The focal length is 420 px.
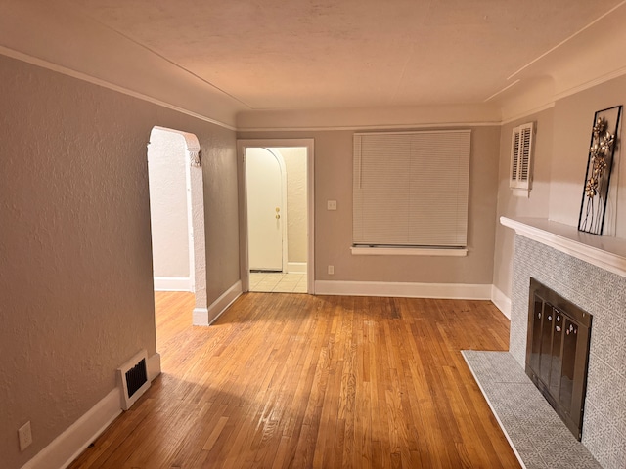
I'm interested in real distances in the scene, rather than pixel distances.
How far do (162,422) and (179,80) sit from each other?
2520mm

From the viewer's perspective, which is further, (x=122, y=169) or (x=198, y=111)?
(x=198, y=111)

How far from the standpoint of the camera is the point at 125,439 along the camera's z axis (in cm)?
251

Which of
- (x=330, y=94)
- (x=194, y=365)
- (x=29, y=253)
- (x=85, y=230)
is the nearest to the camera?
(x=29, y=253)

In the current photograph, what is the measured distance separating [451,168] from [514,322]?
217 centimetres

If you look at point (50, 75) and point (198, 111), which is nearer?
point (50, 75)

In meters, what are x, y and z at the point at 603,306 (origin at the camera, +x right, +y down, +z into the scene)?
(1.51, 0.37, 2.19)

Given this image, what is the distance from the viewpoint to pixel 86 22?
2.12m

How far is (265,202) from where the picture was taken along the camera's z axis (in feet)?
21.9

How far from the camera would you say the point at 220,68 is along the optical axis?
10.2 feet

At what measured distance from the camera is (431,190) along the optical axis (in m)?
5.11

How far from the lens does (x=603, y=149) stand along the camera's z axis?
2.52m

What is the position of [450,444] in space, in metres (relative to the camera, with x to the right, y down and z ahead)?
(0.81, 1.23, 2.47)

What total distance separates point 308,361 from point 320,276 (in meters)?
2.01

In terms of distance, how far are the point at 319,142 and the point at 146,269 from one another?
286 cm

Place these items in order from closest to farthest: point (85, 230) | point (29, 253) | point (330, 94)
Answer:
1. point (29, 253)
2. point (85, 230)
3. point (330, 94)

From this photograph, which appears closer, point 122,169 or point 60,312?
point 60,312

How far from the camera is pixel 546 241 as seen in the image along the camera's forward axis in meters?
2.73

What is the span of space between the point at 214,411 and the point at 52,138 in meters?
1.92

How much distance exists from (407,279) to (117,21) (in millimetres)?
4261

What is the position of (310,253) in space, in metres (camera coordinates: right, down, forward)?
(-0.03, 0.25, 5.45)

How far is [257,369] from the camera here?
342 cm

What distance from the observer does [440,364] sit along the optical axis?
3492mm
